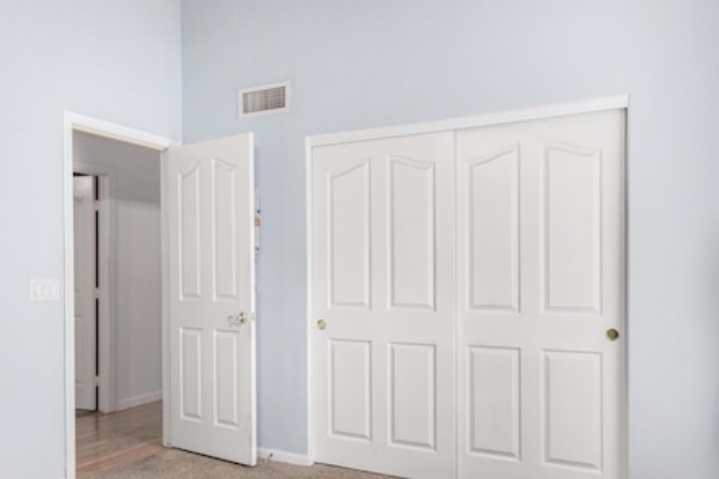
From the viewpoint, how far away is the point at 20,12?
10.2ft

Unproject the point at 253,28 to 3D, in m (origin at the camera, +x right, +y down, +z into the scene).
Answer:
(-0.68, -1.36, 3.88)

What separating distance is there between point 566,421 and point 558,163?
4.31 feet

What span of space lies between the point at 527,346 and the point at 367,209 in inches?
47.2

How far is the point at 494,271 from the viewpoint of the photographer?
10.4 ft

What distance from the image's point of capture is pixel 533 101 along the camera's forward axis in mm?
3073

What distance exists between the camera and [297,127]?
372 centimetres

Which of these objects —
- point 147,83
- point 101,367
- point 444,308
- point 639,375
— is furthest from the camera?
point 101,367

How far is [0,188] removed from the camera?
300cm

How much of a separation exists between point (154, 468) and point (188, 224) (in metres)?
1.55

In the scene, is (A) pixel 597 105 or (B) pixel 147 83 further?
(B) pixel 147 83

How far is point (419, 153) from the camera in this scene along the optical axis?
3.37 metres

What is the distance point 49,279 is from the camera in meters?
3.22

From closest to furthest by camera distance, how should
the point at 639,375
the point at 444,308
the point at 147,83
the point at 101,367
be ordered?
the point at 639,375, the point at 444,308, the point at 147,83, the point at 101,367

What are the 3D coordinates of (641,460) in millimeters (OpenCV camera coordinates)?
(1332, 1045, 2737)

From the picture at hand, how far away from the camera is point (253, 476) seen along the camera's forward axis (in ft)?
11.1

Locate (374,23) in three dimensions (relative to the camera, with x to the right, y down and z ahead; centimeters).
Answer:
(9, -126, 352)

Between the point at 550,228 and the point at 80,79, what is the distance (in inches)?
108

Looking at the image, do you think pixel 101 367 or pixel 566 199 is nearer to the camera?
pixel 566 199

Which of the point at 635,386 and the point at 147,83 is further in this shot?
the point at 147,83

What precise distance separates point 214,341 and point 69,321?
0.86m

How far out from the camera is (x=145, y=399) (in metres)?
5.38

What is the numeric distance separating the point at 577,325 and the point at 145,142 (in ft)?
9.32
